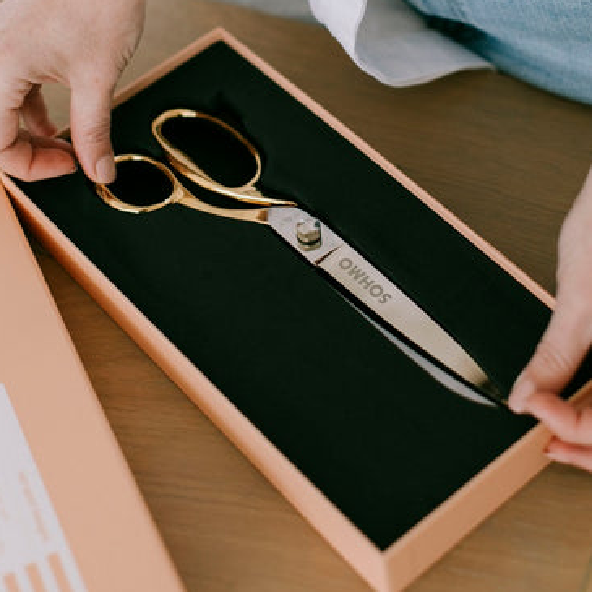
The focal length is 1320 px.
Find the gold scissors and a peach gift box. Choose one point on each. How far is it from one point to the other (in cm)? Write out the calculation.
Gold scissors: pixel (297, 235), depth ≈ 66.9 cm
Peach gift box: pixel (300, 331), depth ≈ 64.2 cm
Offset across the image ≈ 4.8 cm
Depth offset = 66.9 - 64.2 = 2.7 cm
Straight-line distance = √(offset across the image² + depth offset²) = √(4.8² + 2.7²) = 5.5 cm
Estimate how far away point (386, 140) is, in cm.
74.2
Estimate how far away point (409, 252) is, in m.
0.664
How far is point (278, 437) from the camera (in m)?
0.607
